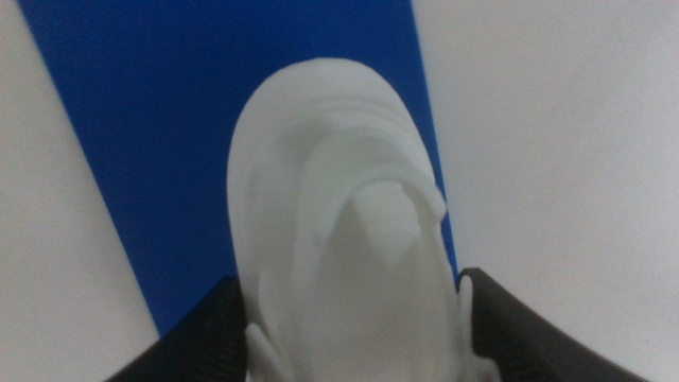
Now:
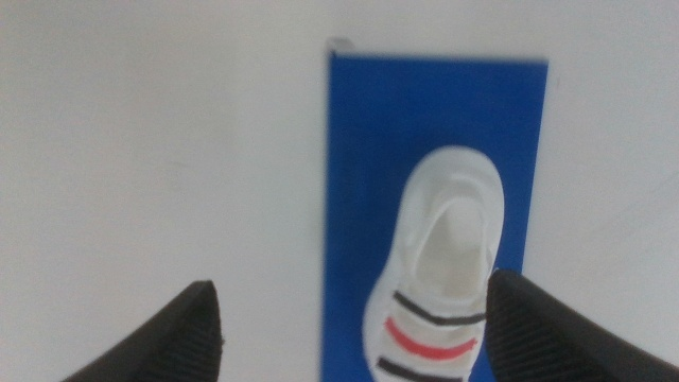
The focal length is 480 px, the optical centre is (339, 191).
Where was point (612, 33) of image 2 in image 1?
out of view
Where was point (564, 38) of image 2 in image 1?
out of view
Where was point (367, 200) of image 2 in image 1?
[174, 180]
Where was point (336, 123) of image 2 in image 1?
[71, 76]
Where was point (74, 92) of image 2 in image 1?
out of view
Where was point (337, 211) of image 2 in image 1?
[138, 213]
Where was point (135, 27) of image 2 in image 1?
out of view
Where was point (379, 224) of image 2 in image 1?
[207, 210]
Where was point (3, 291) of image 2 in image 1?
out of view
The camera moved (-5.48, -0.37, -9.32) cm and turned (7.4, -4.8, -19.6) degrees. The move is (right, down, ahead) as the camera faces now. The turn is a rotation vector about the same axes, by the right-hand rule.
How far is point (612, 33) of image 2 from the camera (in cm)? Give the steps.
Same point in image 1: out of view, so can't triangulate
Depth by eye ≈ 22.5 cm
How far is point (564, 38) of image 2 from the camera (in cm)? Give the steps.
Same point in image 1: out of view, so can't triangulate
Depth by eye ≈ 22.9 cm
